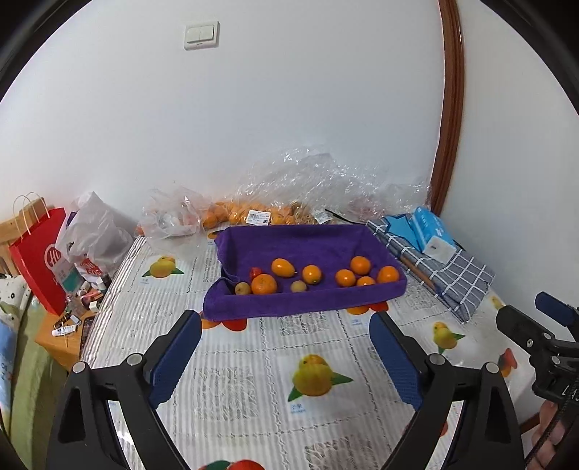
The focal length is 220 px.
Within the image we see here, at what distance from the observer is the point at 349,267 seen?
0.433 metres

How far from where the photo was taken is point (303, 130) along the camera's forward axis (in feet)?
1.851

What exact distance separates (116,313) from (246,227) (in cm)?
32.1

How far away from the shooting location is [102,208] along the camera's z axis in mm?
427

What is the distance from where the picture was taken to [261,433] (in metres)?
0.171

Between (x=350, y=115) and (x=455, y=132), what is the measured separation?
406 mm

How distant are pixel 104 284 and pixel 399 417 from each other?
0.706 m

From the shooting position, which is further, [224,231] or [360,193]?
[360,193]

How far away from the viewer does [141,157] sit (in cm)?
50.1

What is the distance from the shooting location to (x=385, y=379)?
23.3 cm

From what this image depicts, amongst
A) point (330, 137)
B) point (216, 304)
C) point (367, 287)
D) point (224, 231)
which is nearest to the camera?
point (216, 304)

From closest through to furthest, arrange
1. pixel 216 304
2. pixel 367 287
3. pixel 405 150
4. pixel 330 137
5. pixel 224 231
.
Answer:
pixel 216 304 < pixel 367 287 < pixel 224 231 < pixel 330 137 < pixel 405 150

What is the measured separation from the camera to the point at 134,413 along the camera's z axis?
0.120 ft

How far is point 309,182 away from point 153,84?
52.6 centimetres

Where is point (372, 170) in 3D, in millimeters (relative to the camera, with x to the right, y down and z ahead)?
(265, -207, 657)

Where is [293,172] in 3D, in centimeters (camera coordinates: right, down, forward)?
(1.1, -17.2, 59.8)

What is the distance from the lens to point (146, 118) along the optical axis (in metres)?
0.452

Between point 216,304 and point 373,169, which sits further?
point 373,169

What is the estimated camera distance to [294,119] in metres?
0.545

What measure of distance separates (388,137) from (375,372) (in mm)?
648

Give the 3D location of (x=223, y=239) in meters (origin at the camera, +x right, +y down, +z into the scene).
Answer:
(-0.133, 0.009, 0.438)

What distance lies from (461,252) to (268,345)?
54.8 cm
